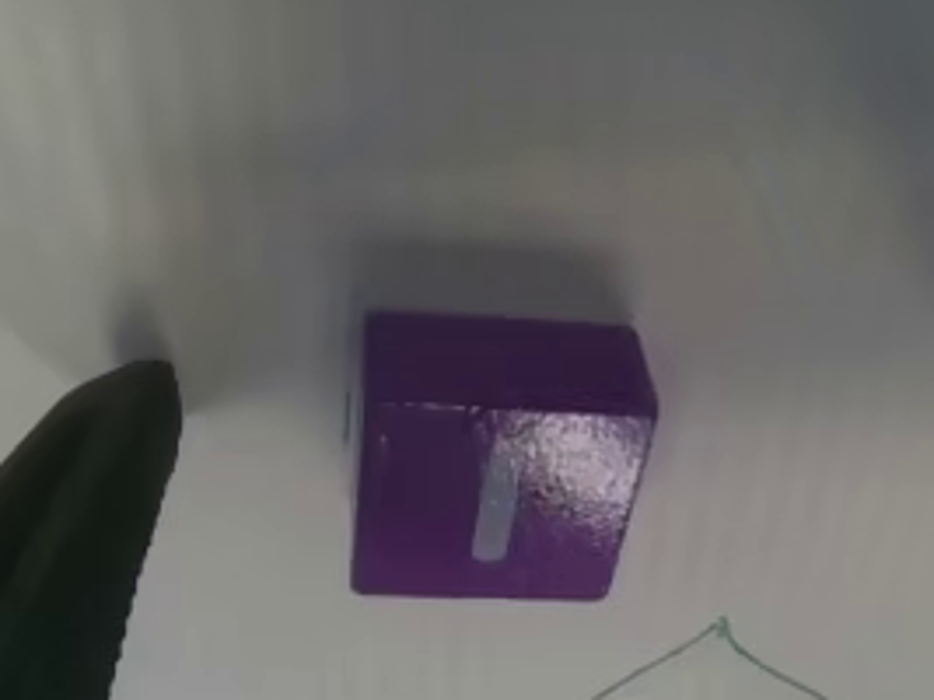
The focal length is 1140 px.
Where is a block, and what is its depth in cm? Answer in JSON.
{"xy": [505, 404], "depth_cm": 11.3}
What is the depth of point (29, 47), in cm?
10.1
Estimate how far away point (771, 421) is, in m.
0.137
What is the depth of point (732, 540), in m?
0.150
